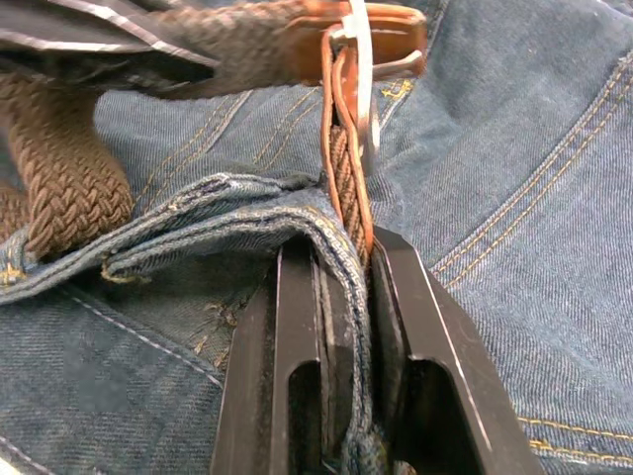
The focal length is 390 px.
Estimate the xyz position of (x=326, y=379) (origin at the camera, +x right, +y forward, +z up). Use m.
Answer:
(0.002, 0.060, -0.023)

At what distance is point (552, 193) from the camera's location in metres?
0.15

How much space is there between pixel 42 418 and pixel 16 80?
8.7 centimetres

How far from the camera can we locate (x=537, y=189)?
5.94 inches

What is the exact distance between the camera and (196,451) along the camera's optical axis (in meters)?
0.08

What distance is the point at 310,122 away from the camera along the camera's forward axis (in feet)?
0.55

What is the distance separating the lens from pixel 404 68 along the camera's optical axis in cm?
9.6

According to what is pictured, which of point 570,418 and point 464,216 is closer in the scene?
point 570,418

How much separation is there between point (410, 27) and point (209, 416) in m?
0.10

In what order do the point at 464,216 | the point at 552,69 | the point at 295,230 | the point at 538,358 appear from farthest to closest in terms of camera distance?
1. the point at 552,69
2. the point at 464,216
3. the point at 538,358
4. the point at 295,230

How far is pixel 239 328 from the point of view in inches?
2.49

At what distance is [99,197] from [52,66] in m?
0.04

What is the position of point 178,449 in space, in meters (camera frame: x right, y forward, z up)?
(-0.030, 0.084, -0.048)

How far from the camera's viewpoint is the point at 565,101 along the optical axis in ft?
0.57

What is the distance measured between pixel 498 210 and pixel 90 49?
0.443 feet

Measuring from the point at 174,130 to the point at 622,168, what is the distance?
0.617 ft

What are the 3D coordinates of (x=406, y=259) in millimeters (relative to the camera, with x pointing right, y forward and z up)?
(17, 72, -5)

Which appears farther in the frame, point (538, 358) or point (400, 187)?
point (400, 187)

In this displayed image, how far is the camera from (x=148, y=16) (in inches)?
3.57

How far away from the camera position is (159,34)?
0.09 m

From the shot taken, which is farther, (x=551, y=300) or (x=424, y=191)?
(x=424, y=191)

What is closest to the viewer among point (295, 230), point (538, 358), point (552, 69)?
point (295, 230)

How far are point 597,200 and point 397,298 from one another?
129mm
